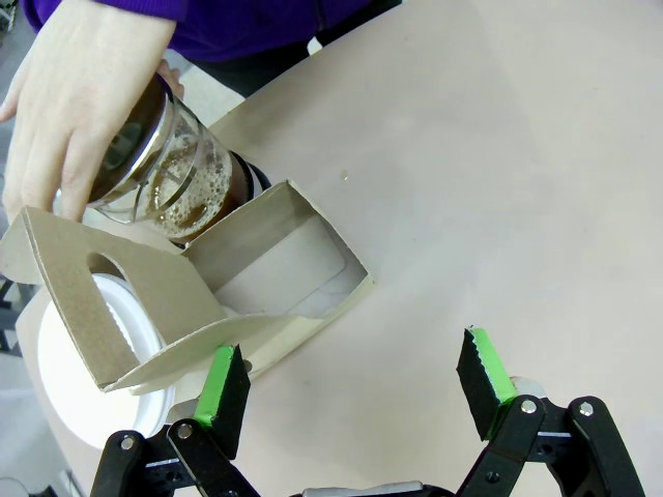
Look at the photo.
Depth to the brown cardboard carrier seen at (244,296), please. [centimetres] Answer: Roughly 32.8 cm from the viewpoint.
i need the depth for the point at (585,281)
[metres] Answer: The camera is 0.273 m from the point at (585,281).
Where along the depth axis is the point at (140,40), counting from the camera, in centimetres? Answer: I'd say 13.9 cm.
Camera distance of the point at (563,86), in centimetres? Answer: About 30.7 cm from the camera.
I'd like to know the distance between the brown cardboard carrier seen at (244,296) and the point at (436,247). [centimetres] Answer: Looks like 17.2 cm.
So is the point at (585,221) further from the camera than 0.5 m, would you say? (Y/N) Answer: N.
